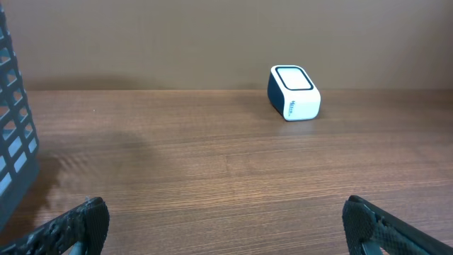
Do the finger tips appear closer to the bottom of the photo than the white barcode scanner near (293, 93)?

yes

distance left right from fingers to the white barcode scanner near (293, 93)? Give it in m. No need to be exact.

right by 0.14 metres

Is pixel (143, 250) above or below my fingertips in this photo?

below

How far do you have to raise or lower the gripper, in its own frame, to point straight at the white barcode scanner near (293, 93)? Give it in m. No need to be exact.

down by 0.07 metres

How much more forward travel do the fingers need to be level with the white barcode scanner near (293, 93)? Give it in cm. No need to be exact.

approx. 39 centimetres

